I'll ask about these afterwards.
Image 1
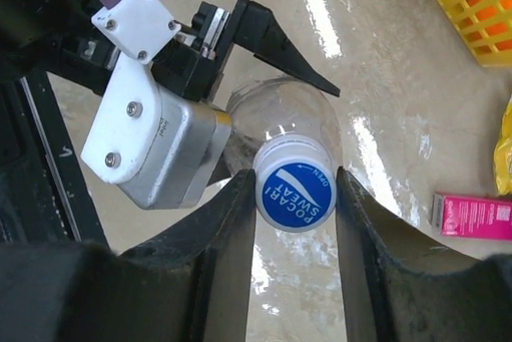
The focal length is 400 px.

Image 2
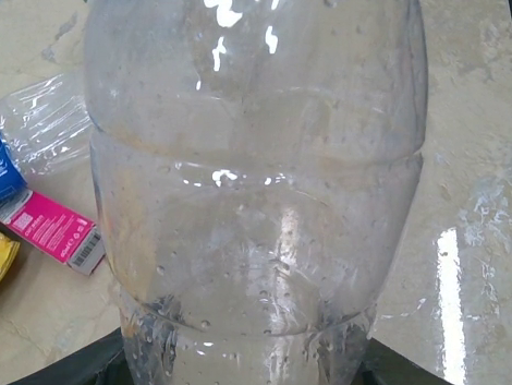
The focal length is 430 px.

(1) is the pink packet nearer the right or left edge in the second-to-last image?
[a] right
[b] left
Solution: [a]
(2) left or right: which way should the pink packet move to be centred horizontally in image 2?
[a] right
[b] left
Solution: [a]
